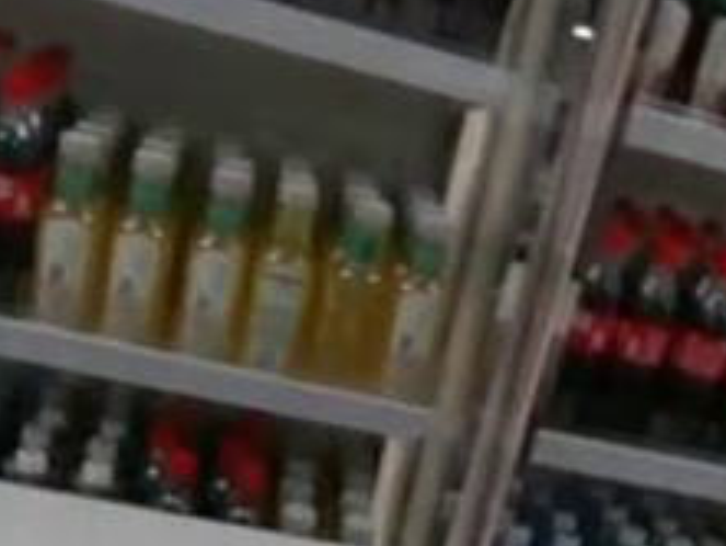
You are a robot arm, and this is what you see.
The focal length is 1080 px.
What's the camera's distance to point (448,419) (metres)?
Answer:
About 1.136 m
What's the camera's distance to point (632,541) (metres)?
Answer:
About 1.277 m
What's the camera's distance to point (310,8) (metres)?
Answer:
About 1.118 m
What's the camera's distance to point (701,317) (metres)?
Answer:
About 1.199 m
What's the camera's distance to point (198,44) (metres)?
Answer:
About 1.400 m
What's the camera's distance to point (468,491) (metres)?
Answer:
About 1.070 m
